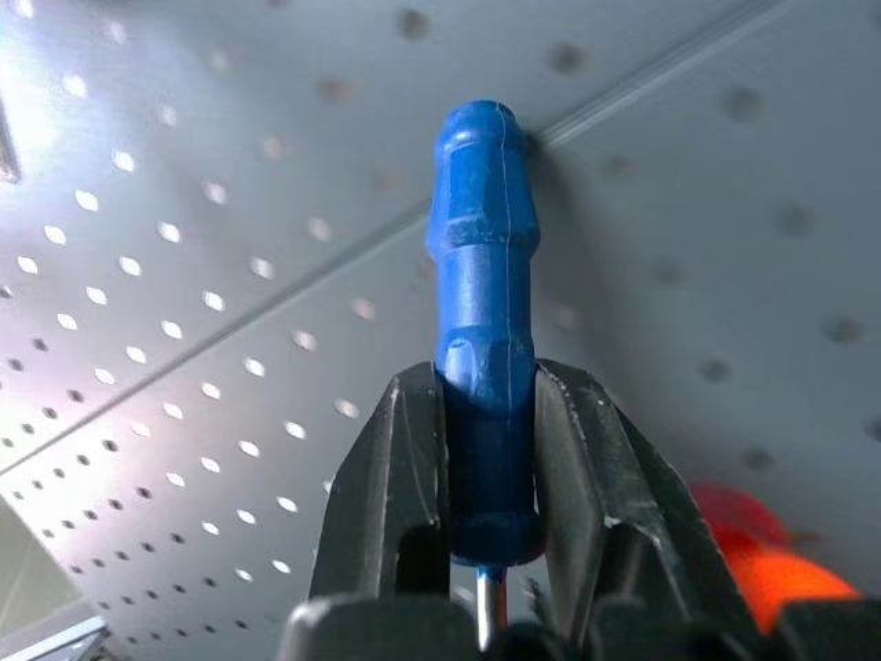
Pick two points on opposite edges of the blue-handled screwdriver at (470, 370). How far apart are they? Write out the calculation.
True span ~ 1.7 cm
Edges: (436, 371), (534, 370)
Span in the image = sqrt((534 - 436)**2 + (371 - 370)**2) = 98 px
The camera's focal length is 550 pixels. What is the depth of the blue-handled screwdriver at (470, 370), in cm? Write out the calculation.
Depth = focal length * true span / span in the image = 550 * 1.7 / 98 = 9.5 cm
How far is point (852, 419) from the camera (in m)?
0.11
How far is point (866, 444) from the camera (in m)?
0.11
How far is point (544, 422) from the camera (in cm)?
8.5
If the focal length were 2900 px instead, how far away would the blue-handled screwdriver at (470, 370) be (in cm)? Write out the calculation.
Depth = focal length * true span / span in the image = 2900 * 1.7 / 98 = 50.3 cm
